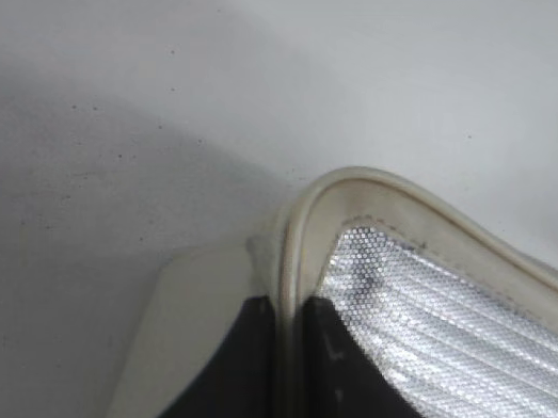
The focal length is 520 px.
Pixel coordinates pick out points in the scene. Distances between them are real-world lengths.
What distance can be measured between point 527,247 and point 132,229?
0.240 metres

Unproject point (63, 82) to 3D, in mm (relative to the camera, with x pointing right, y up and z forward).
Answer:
(-101, 60, 247)

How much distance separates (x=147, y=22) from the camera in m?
0.267

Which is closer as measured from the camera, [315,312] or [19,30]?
[315,312]

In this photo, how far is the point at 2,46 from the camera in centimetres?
24.0

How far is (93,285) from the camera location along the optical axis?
0.778ft

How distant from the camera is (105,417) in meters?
0.230

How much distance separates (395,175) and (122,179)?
149 mm

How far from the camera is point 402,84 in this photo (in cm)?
32.0

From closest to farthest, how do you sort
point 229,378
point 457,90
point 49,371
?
point 229,378, point 49,371, point 457,90

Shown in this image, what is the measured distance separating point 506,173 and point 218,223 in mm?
193

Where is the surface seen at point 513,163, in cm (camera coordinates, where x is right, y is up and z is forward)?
(15.1, 2.9, 34.2)

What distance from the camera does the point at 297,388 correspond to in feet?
0.350

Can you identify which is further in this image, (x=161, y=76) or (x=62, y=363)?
(x=161, y=76)

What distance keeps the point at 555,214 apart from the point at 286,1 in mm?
219

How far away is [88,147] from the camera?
0.808 ft

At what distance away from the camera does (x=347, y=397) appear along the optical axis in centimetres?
7.9

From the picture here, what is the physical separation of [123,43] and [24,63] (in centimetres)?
4.7

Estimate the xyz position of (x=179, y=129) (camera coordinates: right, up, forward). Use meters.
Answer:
(-0.050, 0.040, 0.264)

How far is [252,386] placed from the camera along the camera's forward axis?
83 millimetres

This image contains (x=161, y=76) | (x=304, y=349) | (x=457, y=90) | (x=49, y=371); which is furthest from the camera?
(x=457, y=90)

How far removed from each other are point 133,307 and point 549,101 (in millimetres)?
304

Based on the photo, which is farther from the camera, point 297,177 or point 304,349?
point 297,177
